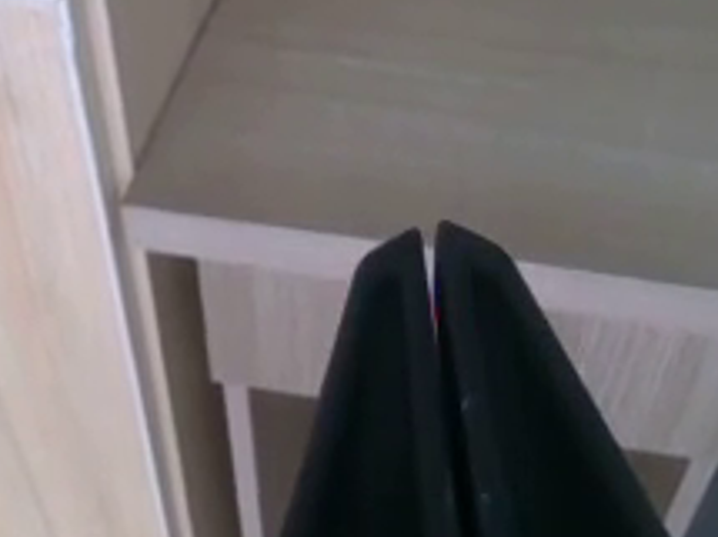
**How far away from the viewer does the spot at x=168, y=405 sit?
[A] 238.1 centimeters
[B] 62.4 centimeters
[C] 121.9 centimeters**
B

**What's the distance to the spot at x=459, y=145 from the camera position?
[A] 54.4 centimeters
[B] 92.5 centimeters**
A

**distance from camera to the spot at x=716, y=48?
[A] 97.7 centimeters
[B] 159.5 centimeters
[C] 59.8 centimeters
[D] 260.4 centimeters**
C

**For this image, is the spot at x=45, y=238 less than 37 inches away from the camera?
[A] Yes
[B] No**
A

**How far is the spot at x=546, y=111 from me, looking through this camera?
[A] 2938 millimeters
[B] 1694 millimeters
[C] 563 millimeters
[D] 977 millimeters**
C

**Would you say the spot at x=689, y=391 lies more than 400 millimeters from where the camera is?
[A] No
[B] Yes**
B

